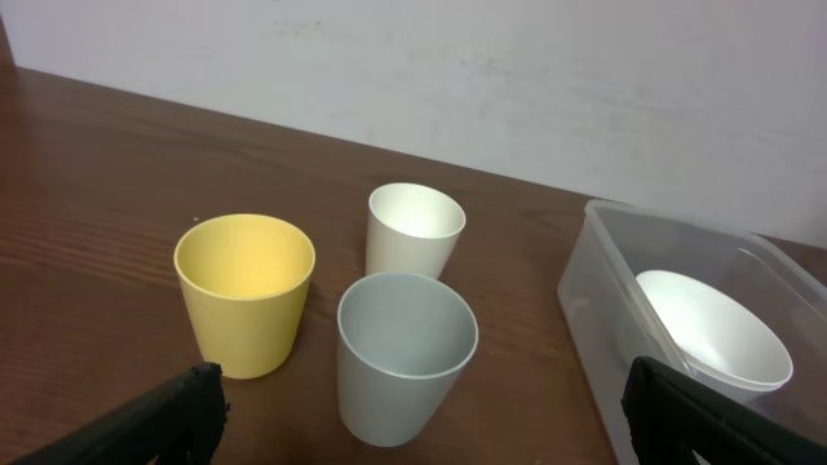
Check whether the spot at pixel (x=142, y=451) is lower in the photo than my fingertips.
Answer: yes
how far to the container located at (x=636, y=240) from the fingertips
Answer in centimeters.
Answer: ~34.9 cm
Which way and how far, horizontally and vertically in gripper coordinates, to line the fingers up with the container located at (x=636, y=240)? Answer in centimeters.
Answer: right 20.0 cm, then down 10.1 cm
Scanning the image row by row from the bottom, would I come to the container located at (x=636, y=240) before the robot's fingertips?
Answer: no
